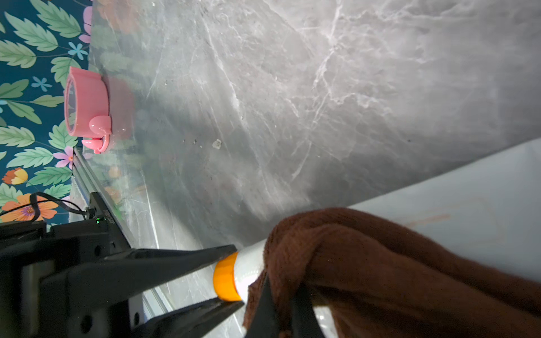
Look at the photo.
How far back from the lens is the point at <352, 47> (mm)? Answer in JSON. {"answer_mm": 108}
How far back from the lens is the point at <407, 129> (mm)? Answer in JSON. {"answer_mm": 94}
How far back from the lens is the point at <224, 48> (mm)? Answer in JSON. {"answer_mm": 167}
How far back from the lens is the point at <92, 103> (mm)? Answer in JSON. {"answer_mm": 335}
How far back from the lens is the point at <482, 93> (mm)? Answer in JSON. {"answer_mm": 79}
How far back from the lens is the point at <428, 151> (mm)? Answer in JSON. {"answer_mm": 90}
